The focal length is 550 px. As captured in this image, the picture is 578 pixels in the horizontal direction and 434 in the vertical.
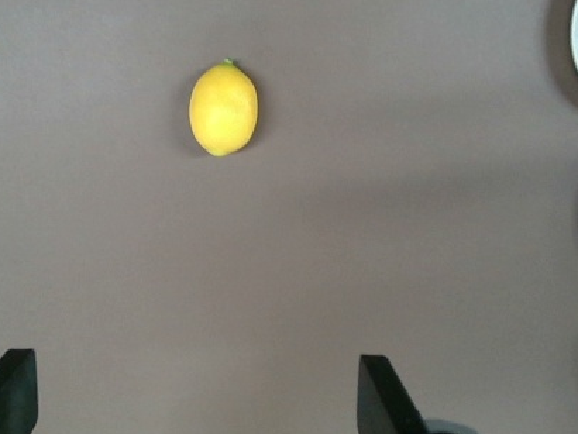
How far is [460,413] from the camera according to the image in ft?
2.08

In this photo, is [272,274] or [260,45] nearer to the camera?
[260,45]

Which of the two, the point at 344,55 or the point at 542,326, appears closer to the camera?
the point at 344,55

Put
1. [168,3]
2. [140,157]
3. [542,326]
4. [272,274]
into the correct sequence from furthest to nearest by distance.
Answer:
[542,326] > [272,274] > [140,157] > [168,3]

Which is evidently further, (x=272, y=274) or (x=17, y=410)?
(x=272, y=274)

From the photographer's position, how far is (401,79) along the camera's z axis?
536 mm

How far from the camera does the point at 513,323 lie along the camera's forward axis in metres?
0.61

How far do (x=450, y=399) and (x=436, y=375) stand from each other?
0.03 metres

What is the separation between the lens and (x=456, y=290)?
1.958 ft

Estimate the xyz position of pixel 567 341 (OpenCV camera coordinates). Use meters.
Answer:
(0.295, 0.131, 0.624)

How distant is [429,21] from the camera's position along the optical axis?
20.66 inches

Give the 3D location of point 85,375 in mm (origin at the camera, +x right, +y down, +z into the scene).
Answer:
(-220, 171, 583)

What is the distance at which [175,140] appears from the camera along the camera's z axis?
0.53m

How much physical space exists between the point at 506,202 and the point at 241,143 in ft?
0.92

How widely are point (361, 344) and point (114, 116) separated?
350 mm

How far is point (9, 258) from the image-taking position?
0.54 metres

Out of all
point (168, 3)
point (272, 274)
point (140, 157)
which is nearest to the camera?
point (168, 3)

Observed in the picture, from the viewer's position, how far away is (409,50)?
1.738 feet

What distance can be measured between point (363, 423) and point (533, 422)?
57.6 cm

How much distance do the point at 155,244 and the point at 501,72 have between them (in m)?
0.38

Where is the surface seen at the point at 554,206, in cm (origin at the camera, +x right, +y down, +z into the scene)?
(26.9, -1.2, 58.4)

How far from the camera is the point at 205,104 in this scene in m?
0.48

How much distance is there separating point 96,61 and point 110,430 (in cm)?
39.8
